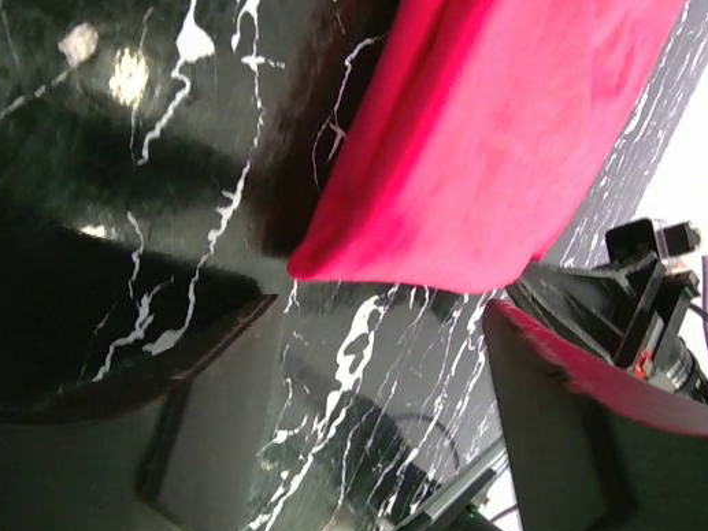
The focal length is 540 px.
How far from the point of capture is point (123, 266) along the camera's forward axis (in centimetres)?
11.1

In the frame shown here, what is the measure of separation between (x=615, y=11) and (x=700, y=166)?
559mm

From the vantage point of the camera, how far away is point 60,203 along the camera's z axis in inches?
3.74

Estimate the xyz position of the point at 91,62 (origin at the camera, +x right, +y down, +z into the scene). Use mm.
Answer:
(-43, -33, 88)

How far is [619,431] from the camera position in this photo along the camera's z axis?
0.069 metres

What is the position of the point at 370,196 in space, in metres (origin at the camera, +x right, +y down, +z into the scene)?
(0.004, -0.017, 0.133)

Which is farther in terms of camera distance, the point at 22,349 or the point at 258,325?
the point at 258,325

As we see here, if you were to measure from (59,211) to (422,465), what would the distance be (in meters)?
0.332

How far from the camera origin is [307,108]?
0.427 feet

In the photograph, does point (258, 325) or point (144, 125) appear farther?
point (258, 325)

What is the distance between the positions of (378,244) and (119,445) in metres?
0.089

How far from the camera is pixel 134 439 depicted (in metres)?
0.072

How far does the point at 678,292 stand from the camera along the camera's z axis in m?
0.329

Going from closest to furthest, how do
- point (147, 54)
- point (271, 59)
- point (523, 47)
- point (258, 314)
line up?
point (147, 54) < point (271, 59) < point (258, 314) < point (523, 47)

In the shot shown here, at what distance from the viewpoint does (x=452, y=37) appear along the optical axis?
4.98 inches

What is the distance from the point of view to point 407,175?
0.134 metres

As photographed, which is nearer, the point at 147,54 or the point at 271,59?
the point at 147,54

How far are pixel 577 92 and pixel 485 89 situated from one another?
80 millimetres

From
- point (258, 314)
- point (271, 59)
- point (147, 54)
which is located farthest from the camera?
point (258, 314)

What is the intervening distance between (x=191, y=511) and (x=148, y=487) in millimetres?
20

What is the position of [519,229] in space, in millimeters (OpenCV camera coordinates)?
(72, -16, 229)

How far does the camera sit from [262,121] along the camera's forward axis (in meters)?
0.121
